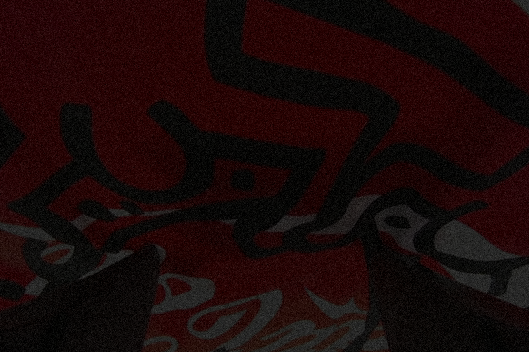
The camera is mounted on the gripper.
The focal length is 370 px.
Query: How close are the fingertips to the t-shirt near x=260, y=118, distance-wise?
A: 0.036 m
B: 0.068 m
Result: B
